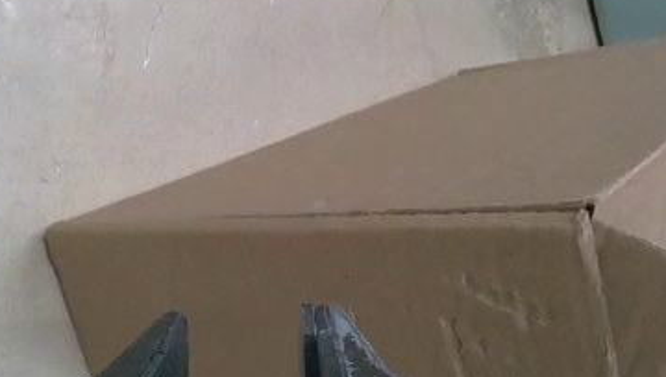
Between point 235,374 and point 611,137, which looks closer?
point 611,137

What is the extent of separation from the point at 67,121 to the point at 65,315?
0.213 ft

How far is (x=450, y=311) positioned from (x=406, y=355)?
0.057 feet

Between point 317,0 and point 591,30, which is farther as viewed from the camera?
point 591,30

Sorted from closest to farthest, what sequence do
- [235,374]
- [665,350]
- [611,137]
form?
[665,350]
[611,137]
[235,374]

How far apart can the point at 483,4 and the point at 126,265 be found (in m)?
0.319

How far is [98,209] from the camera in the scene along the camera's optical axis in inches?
10.36

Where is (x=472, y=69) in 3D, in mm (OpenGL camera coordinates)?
(76, 65, -439)

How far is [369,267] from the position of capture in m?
0.167

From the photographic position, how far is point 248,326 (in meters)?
0.199

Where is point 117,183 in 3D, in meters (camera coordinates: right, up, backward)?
(-0.076, 0.002, -0.277)

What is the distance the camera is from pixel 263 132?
0.333m

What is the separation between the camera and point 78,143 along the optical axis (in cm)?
26.7

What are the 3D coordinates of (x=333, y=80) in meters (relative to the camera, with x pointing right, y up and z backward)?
(0.000, 0.050, -0.369)

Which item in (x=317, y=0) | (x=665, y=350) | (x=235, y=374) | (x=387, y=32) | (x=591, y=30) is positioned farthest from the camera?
(x=591, y=30)

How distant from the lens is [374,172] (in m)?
0.210

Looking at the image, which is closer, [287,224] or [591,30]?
[287,224]

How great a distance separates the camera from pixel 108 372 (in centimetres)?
11.0

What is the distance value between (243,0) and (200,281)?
16.2 centimetres

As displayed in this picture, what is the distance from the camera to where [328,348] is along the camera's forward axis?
0.399ft

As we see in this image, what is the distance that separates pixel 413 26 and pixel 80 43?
201mm

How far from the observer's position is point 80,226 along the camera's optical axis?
0.242m

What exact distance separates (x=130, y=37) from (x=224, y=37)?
46 mm
